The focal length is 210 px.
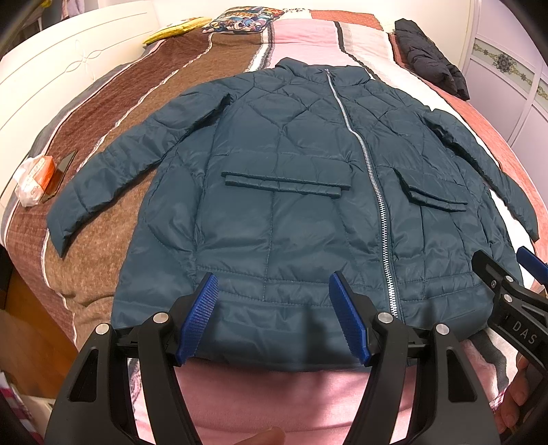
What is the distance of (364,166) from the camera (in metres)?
0.241

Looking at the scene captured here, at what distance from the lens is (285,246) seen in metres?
0.191

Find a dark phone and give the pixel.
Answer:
(59,176)

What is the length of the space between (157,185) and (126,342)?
212 millimetres

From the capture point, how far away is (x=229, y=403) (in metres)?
0.129

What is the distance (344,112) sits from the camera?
0.301m

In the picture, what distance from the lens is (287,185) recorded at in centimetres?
22.0

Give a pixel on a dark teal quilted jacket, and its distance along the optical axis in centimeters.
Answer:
(291, 205), 21.1 centimeters

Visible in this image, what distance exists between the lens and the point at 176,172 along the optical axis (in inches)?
9.42

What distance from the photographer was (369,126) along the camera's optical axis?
0.287 m

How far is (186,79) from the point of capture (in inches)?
19.51

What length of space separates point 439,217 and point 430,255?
6.1 centimetres

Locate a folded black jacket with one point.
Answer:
(427, 55)

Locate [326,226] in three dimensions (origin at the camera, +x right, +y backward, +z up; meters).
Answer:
(0.053, -0.200, 0.000)

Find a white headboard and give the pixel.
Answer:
(51, 58)

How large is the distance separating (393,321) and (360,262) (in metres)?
0.124

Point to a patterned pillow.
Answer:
(239, 20)

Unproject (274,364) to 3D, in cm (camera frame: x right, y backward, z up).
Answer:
(0.2, -13.9, -10.7)

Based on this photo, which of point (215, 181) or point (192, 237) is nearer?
point (192, 237)

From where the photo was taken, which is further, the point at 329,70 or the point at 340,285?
the point at 329,70

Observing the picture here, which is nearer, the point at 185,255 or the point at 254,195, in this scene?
the point at 185,255

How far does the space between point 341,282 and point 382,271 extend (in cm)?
10.9
